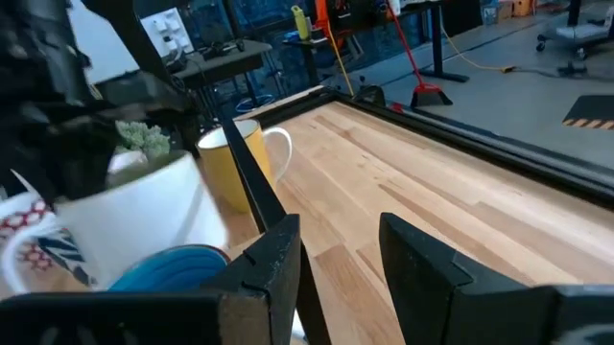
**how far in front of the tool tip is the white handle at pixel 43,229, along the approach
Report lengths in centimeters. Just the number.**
21.6

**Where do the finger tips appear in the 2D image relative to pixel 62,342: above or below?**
Above.

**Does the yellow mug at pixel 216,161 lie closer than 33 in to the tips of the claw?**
Yes.

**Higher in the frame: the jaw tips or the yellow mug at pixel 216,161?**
The yellow mug at pixel 216,161.

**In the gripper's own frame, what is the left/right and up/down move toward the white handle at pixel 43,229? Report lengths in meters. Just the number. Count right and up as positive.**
-0.326, -0.133

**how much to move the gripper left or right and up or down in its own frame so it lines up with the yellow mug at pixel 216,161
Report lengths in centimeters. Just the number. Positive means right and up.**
-14.3, -7.8

